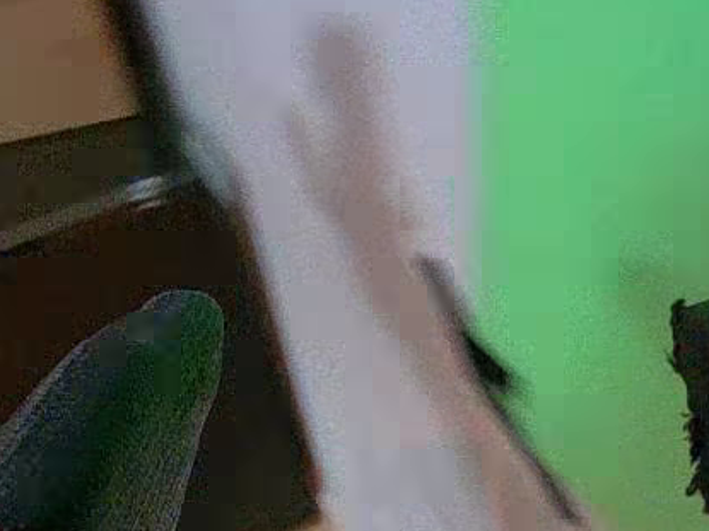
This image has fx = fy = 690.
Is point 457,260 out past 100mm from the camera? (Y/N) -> Y
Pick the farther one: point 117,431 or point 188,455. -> point 188,455
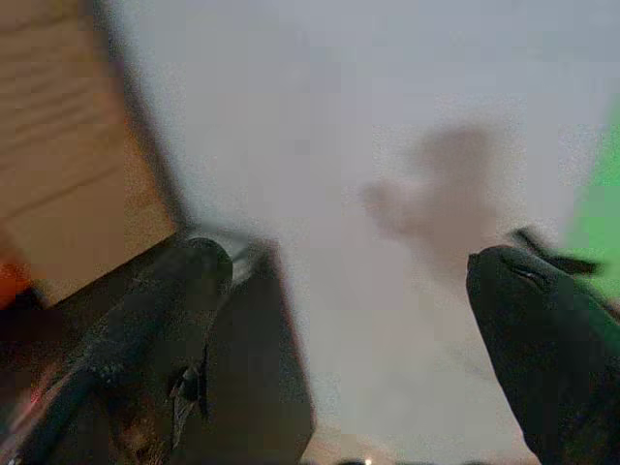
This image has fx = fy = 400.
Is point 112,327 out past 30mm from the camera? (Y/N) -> Y
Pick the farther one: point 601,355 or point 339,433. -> point 339,433
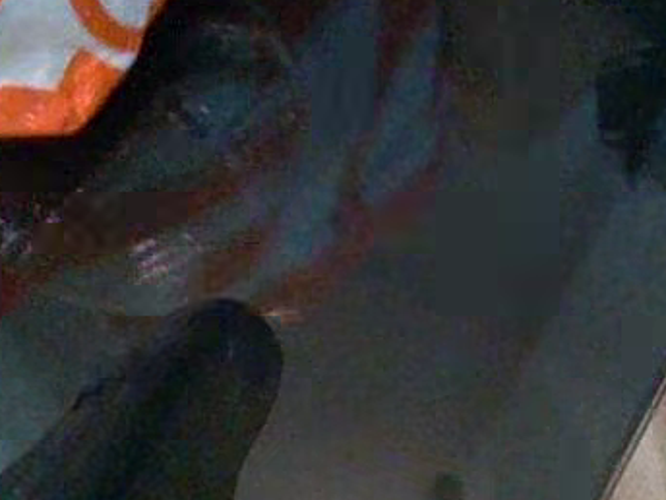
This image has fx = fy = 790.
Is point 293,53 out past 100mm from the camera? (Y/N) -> Y
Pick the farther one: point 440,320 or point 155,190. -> point 155,190
